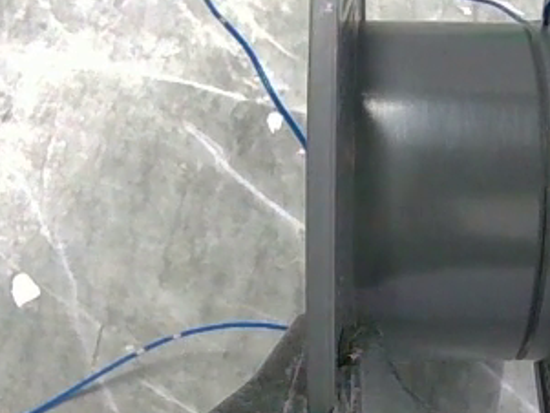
the depth at the spot at column 419, row 406? [centimetres] -> 9.8 centimetres
Please tell me the depth of the spot at column 225, row 125 as seen from the camera. [centimetres] -> 30.3 centimetres
Straight-line distance, the spot at column 419, row 406 to the spot at column 214, row 249? [centimetres] -> 19.4 centimetres
How far is the spot at column 101, row 63 located from the spot at column 225, row 125? [centimetres] -> 5.1 centimetres
What's the camera depth reading for the spot at column 278, row 366? [centimetres] -> 11.7 centimetres
